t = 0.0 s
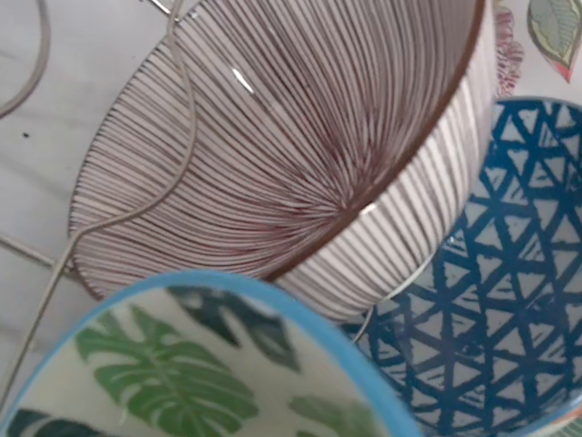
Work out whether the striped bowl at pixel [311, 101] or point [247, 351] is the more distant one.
the striped bowl at pixel [311, 101]
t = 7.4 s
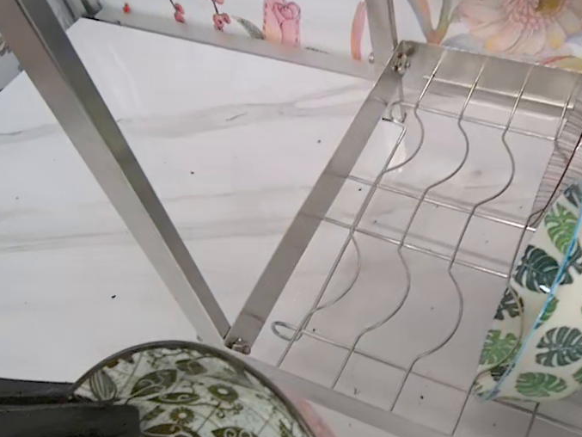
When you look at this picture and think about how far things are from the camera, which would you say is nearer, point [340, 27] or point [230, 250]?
point [230, 250]
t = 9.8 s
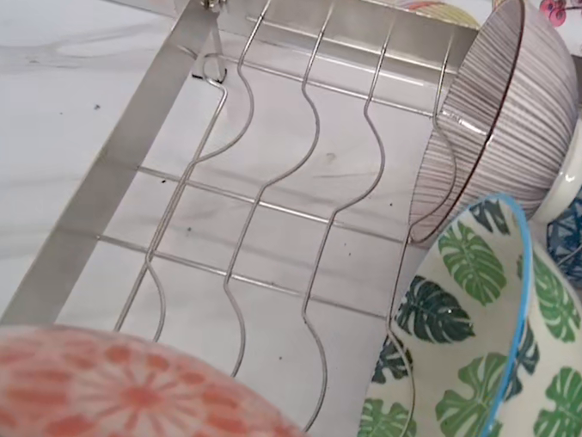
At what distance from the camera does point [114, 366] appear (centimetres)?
7.7 centimeters
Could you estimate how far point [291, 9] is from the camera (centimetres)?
35.7 centimeters
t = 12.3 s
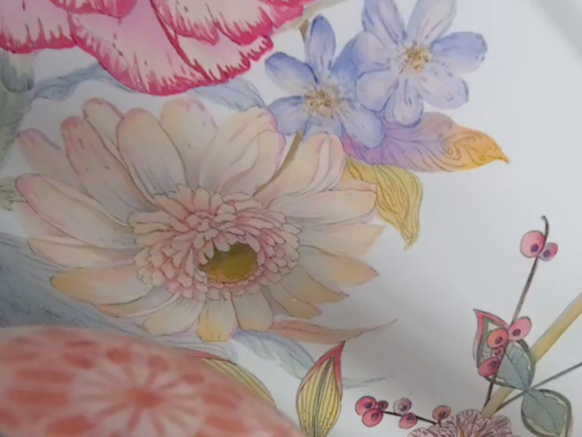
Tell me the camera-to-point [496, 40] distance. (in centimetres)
21.1 centimeters
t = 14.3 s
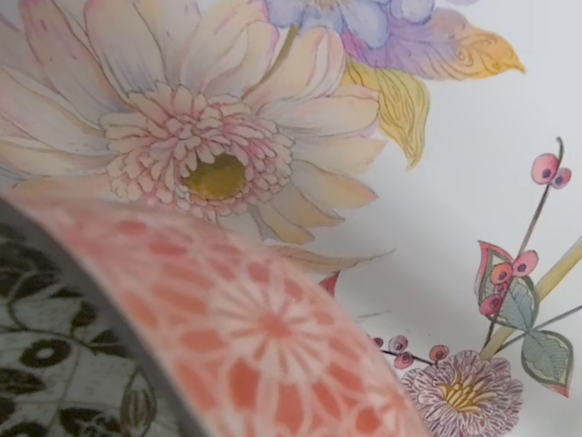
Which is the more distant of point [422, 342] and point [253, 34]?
point [422, 342]
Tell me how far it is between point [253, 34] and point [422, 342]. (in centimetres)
15.7 centimeters
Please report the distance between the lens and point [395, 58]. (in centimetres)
21.3 centimeters
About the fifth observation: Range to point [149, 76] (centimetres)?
21.8 centimeters
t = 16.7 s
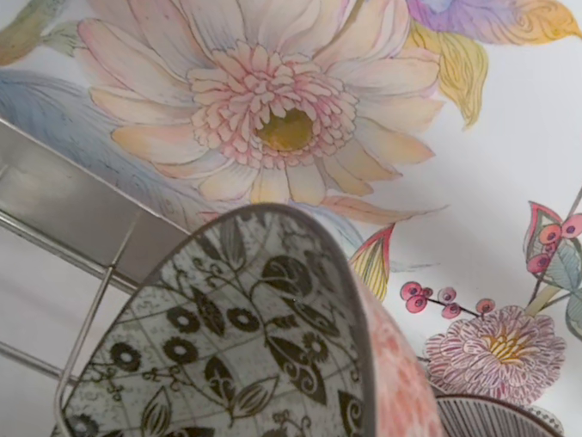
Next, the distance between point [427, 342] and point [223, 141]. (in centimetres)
15.2 centimeters
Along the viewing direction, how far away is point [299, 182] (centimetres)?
26.8 centimeters
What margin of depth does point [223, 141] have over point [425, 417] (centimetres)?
17.5 centimeters
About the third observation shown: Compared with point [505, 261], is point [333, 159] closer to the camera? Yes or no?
no
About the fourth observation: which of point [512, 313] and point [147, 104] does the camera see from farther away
point [512, 313]
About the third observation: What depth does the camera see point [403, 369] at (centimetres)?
24.7 centimeters
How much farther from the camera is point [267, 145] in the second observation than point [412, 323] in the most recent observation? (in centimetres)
23.7 centimeters
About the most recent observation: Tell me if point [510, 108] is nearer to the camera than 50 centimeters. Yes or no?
yes
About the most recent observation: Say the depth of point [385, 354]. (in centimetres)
8.7 centimeters
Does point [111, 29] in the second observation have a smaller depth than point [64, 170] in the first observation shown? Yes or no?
no
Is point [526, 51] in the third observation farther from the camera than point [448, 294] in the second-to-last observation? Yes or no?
no
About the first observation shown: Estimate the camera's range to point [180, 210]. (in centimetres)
16.9 centimeters
